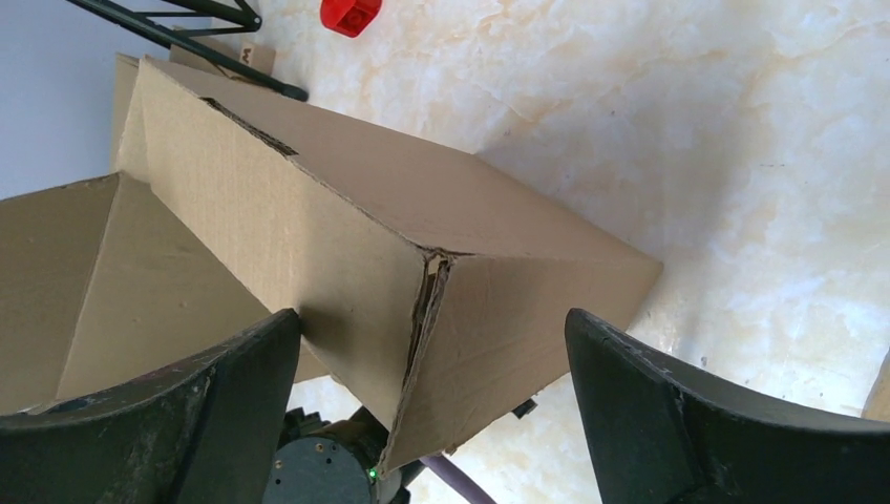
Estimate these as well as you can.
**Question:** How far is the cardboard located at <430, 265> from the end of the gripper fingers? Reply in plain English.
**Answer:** That's about 48 millimeters.

